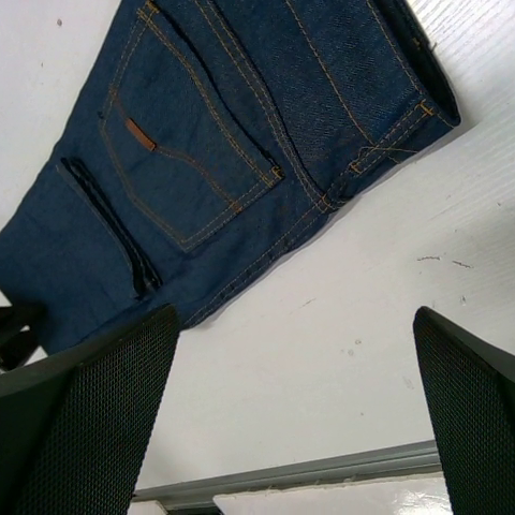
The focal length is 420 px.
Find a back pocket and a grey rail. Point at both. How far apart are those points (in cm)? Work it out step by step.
Back pocket: pixel (217, 141), depth ≈ 30.5 cm
Grey rail: pixel (292, 472), depth ≈ 49.6 cm
Offset across the image ≈ 34.0 cm
Depth offset = 49.6 - 30.5 = 19.1 cm
Distance = √(offset across the image² + depth offset²) = √(34.0² + 19.1²) = 39.0 cm
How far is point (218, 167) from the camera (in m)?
0.317
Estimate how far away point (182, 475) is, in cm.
66.3
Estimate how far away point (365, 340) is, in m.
0.345
